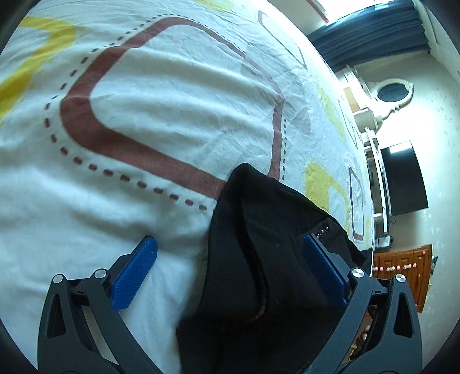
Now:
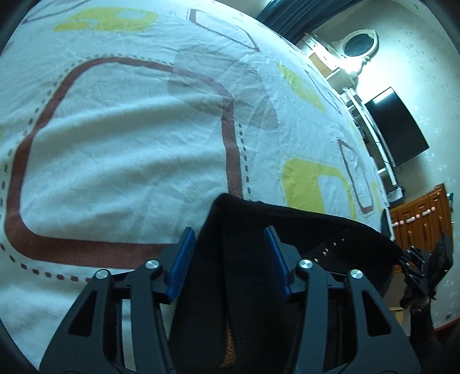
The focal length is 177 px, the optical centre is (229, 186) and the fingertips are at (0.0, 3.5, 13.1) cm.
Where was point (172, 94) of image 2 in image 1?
[243, 75]
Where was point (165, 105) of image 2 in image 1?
[240, 81]
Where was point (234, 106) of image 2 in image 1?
[283, 104]
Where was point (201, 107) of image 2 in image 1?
[263, 94]
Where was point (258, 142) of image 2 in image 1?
[295, 138]
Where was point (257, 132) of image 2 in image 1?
[295, 131]
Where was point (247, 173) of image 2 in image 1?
[284, 156]
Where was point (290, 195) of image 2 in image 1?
[308, 187]
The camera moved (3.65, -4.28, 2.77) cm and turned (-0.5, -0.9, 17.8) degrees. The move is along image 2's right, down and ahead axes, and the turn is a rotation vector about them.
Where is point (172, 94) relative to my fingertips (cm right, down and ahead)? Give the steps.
In image 1: (243, 75)
Lens distortion: too large to triangulate
Depth by eye ~ 15.8 cm
Right of the camera ~ -5.9 cm
Down from the camera ~ -9.4 cm
Offset = (right, down, depth) - fingertips = (-5.9, -9.4, 15.8) - (0.0, 3.5, 13.1) = (-5.9, -12.9, 2.7) cm
If I closed now, would that point be between the fingertips? no
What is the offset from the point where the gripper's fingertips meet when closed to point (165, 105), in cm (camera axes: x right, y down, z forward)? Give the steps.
In image 1: (240, 81)
Lens distortion: too large to triangulate
Depth by eye ~ 14.8 cm
Right of the camera ~ -6.1 cm
Down from the camera ~ -7.6 cm
Offset = (right, down, depth) - fingertips = (-6.1, -7.6, 14.8) - (0.0, 3.5, 13.1) = (-6.1, -11.1, 1.7) cm
If I closed now, would that point be between the fingertips? no
